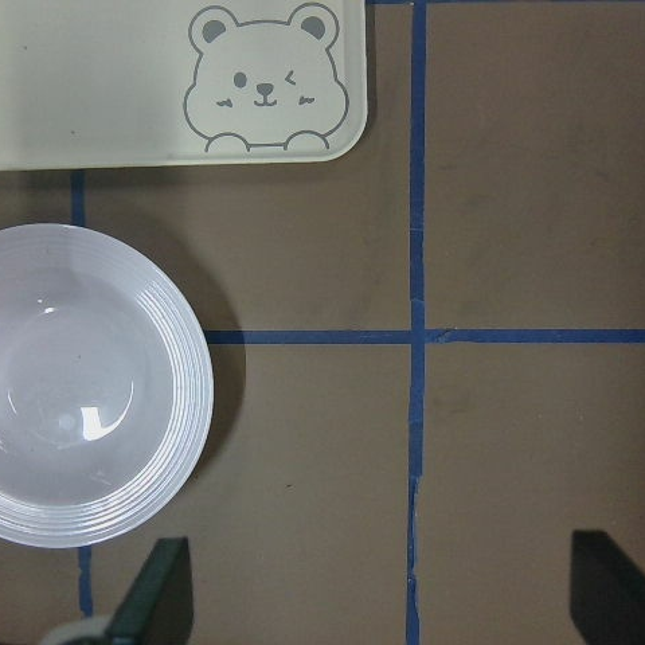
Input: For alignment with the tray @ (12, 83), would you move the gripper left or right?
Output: left
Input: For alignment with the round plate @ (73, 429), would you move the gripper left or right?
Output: left
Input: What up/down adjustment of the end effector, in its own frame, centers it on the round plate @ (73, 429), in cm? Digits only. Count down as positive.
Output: 4.6
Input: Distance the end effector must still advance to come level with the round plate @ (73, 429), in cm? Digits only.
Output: 28.8
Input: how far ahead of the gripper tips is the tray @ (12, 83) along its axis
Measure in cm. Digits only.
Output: 29.7
